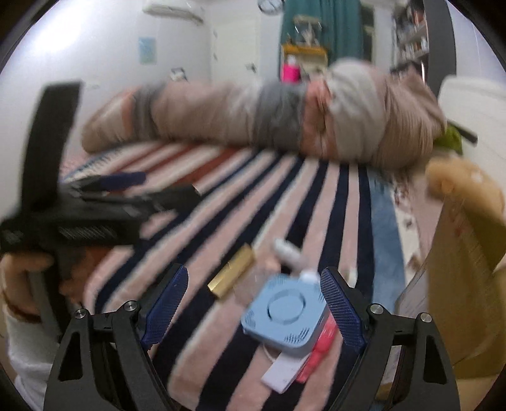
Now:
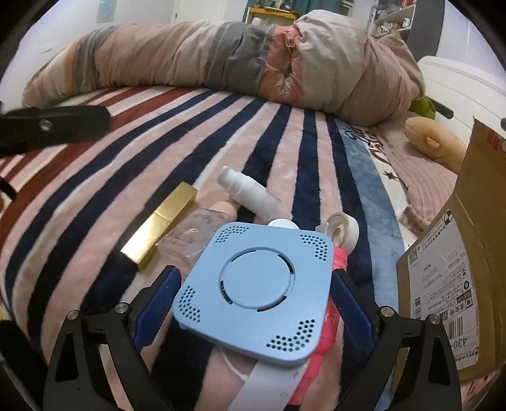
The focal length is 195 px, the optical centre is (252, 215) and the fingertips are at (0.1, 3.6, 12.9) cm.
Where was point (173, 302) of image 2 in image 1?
[241, 317]
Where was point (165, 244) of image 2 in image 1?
[237, 286]
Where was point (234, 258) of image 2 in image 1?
[276, 296]
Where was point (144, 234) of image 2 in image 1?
[223, 278]
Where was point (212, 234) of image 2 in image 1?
[265, 281]
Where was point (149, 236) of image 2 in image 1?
[226, 280]
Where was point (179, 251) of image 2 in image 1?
[246, 291]
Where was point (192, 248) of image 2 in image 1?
[254, 289]
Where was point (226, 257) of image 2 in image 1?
[272, 295]
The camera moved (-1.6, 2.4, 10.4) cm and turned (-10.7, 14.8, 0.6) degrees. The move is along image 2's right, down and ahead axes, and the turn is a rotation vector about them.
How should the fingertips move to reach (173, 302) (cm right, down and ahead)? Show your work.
In image 1: (241, 317)
Lens distortion: too large to triangulate
Depth ~ 9.7 cm
Right of the camera ~ -4.5 cm
Down from the camera ~ 5.0 cm
From the fingertips = (right, down, depth) - fingertips = (-4.5, 5.0, 9.7) - (0.1, 3.6, 12.9) = (-4.6, 1.4, -3.2) cm
Is that point where the fingertips would close? maybe
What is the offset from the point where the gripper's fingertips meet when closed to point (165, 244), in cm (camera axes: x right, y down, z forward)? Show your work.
In image 1: (237, 286)
Lens distortion: too large to triangulate
Depth ~ 12.8 cm
Right of the camera ~ -6.2 cm
Down from the camera ~ 2.0 cm
From the fingertips = (right, down, depth) - fingertips = (-6.2, 2.0, 12.8) - (0.1, 3.6, 12.9) = (-6.3, -1.6, -0.1) cm
Is that point where the fingertips would close? no
